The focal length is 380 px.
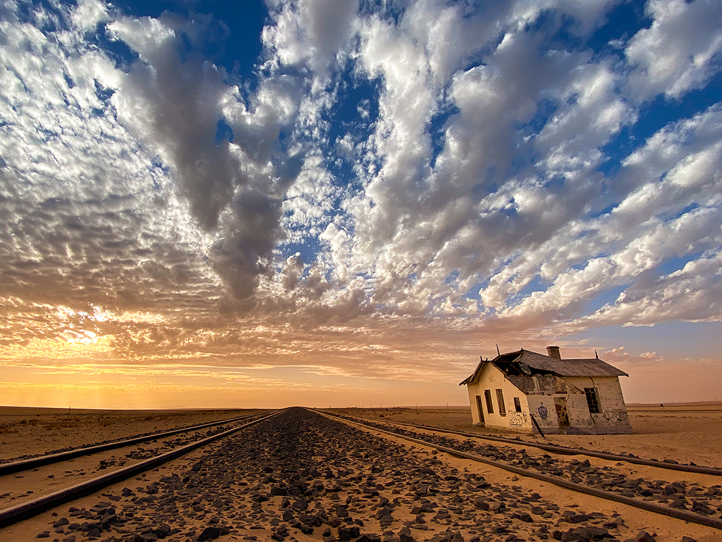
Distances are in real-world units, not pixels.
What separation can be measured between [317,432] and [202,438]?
25.1 ft

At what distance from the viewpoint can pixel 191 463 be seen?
11.0 m

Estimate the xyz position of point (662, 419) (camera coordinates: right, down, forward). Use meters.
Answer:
(36.63, 18.31, 46.30)

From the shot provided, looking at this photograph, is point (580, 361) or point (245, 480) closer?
point (245, 480)

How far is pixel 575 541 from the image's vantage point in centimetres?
447

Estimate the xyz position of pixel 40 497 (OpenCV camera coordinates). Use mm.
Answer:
(-4806, 3416, 5547)

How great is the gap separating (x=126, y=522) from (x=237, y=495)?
2383mm

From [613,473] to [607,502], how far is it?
294 cm

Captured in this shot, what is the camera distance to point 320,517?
5.55m

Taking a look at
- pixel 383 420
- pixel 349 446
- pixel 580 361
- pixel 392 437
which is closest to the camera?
pixel 349 446

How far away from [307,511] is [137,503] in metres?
2.81

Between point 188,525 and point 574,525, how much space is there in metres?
5.30

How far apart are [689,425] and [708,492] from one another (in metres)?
39.2

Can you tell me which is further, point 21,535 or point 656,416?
point 656,416

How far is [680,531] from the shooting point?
183 inches

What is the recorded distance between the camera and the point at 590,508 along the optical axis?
5.86 meters

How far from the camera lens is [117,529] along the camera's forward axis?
476cm

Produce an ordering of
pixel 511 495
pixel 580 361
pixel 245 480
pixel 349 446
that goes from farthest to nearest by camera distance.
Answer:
pixel 580 361 → pixel 349 446 → pixel 245 480 → pixel 511 495

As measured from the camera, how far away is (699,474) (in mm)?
7474

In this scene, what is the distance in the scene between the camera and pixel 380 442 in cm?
1738

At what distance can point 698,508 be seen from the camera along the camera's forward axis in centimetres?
541

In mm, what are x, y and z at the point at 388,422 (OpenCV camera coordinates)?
(2742, 15318, 37685)
